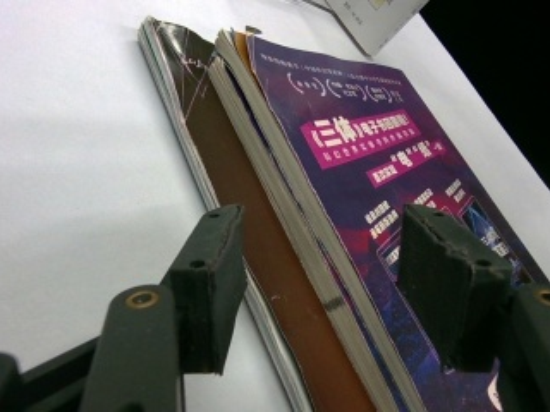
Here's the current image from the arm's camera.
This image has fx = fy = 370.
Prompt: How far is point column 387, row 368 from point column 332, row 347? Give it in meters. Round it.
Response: around 0.02 metres

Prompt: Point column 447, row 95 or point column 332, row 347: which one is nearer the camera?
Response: point column 332, row 347

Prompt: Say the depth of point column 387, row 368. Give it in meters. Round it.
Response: around 0.14 metres

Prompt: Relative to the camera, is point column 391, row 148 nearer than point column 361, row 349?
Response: no

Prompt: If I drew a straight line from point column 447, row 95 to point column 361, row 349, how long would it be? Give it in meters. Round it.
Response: around 0.36 metres

